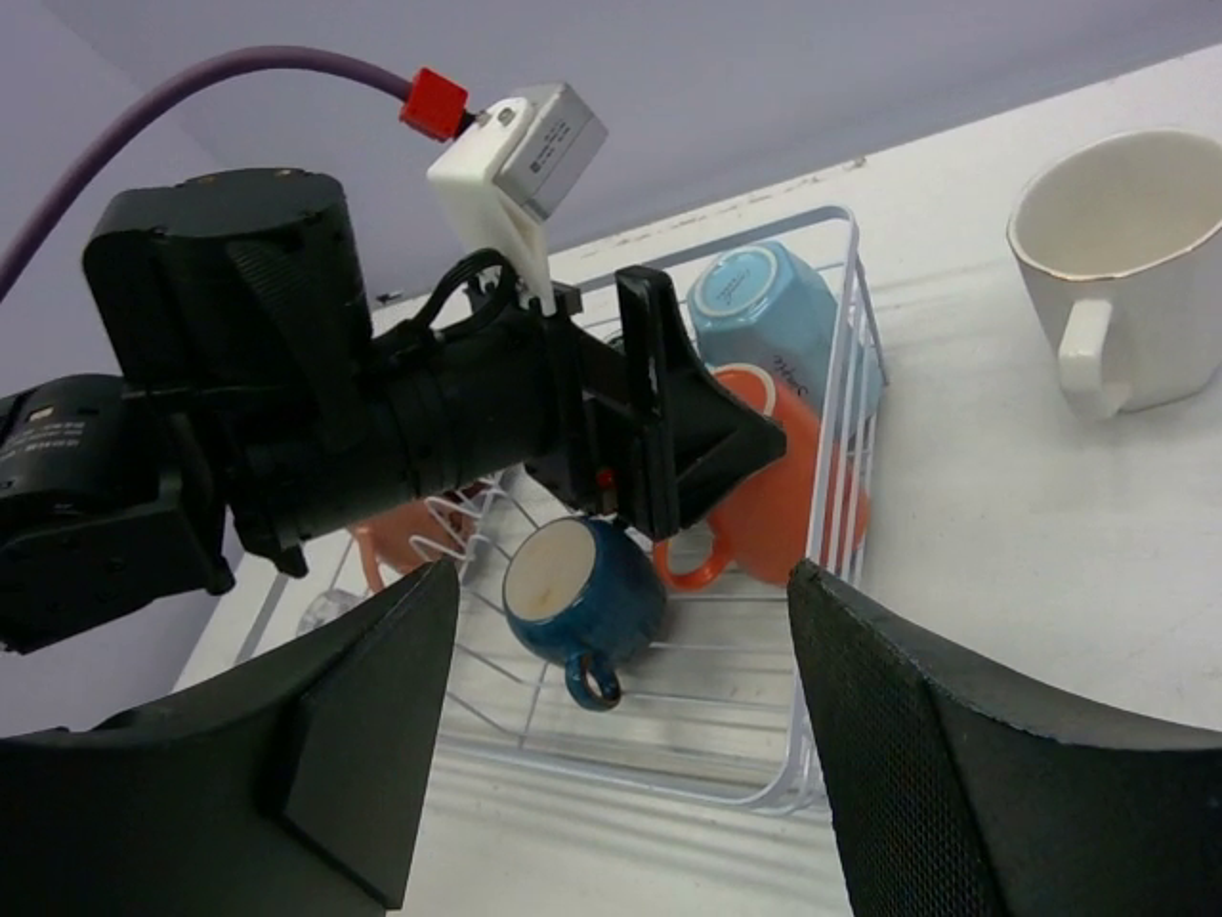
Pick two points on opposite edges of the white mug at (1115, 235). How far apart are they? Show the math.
Actual size: about 12.0 cm
Opposite edges: (1115, 138), (1115, 413)
Size in pixels = 413 - 138 = 275 px
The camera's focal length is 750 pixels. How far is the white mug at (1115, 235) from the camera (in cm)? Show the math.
Distance from the camera = focal length * actual size / size in pixels = 750 * 12.0 / 275 = 32.7 cm
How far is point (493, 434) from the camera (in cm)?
27.1
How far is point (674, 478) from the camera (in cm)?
27.7
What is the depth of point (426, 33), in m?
0.650
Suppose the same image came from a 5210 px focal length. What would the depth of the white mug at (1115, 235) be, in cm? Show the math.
Distance from the camera = focal length * actual size / size in pixels = 5210 * 12.0 / 275 = 227.3 cm
